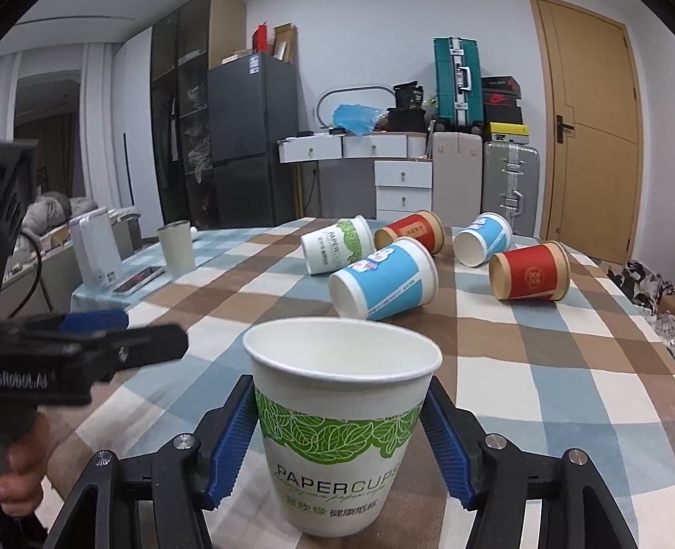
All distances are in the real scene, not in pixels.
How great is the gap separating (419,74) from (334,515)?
258.6 cm

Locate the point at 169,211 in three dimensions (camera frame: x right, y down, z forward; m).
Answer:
(-1.801, -0.730, 2.845)

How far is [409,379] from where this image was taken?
7.9 centimetres

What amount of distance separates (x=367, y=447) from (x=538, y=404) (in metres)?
0.161

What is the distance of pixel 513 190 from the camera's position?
1.557 m

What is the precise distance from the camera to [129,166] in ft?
8.756

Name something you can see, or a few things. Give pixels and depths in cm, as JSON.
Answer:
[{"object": "green leaf-print cup", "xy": [342, 426], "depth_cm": 7.6}]

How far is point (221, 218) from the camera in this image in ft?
7.922

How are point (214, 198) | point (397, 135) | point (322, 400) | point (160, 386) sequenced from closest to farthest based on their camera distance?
point (322, 400) → point (160, 386) → point (397, 135) → point (214, 198)

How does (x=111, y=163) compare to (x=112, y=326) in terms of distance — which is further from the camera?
(x=111, y=163)

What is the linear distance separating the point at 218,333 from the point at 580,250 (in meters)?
2.835

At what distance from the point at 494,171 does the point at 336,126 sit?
104.1 cm

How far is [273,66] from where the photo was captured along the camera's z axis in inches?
74.54

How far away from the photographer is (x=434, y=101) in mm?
1776

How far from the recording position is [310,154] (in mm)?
1939

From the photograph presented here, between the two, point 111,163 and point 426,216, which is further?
point 111,163

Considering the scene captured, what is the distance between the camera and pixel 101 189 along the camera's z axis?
253.3 cm

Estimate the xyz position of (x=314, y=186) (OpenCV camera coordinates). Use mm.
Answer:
(-200, -768, 2539)
